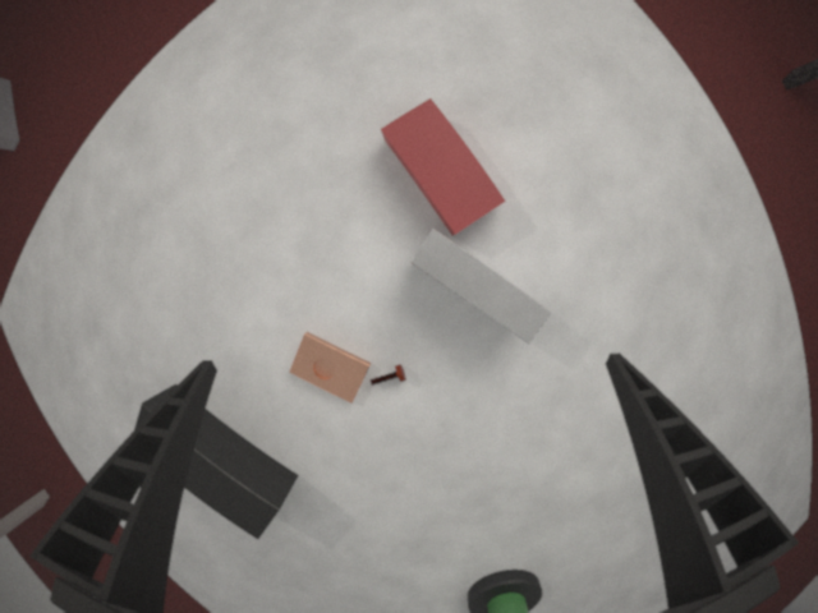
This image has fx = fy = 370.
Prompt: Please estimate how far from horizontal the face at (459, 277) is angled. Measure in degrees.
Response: 0°.

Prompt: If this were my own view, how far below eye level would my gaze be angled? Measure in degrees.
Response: 82°.

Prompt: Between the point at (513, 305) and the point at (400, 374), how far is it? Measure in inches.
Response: 4.1 inches.

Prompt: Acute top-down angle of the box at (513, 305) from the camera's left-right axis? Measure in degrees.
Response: 34°.

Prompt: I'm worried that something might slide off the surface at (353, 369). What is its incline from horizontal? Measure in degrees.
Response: 0°.

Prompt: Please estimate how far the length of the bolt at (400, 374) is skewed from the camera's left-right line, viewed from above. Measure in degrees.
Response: 19°.

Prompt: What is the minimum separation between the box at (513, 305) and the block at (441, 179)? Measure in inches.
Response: 0.3 inches.

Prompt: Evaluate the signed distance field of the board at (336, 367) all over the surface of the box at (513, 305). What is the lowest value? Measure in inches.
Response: 3.5 inches.

